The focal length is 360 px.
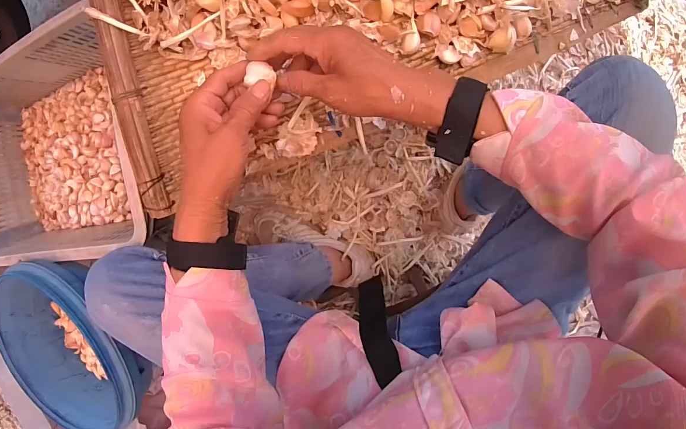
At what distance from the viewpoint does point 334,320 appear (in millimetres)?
394

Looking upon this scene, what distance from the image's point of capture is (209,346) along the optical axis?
0.861ft

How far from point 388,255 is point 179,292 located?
454mm

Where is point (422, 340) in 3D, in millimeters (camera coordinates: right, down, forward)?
(82, 126, 338)

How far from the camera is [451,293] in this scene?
1.179 feet

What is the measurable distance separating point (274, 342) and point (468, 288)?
21.6 cm

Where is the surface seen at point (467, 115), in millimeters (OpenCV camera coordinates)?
(90, -67, 237)

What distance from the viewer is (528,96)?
235 mm

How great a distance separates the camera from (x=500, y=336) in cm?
31.6

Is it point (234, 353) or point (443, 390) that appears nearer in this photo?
point (443, 390)

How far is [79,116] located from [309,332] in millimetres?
611

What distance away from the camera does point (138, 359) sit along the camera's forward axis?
0.42 metres

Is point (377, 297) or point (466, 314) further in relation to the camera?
point (377, 297)

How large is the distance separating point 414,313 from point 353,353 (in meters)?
0.08

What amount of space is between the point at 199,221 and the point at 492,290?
0.28m

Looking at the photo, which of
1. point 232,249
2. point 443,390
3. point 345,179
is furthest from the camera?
point 345,179

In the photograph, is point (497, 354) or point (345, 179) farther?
point (345, 179)

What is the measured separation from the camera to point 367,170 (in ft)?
1.96

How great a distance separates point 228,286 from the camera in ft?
0.88

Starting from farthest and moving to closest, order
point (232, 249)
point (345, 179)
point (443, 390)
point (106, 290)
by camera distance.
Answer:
point (345, 179), point (106, 290), point (232, 249), point (443, 390)

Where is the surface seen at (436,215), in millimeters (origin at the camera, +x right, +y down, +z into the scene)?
(169, 4, 635)

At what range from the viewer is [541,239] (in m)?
0.31

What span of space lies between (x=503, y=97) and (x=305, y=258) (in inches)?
15.23
